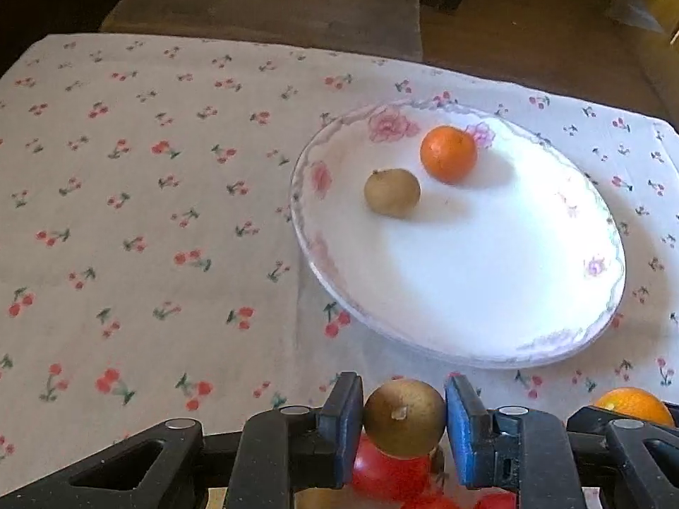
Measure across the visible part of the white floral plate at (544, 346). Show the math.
Actual span ≈ 18.2 cm
Opposite edges: (300, 157), (617, 311)
Apparent span = √((617 − 300)² + (311 − 157)²) = 352 px
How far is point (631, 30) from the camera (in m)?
1.14
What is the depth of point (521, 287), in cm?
28.8
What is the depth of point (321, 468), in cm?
10.4
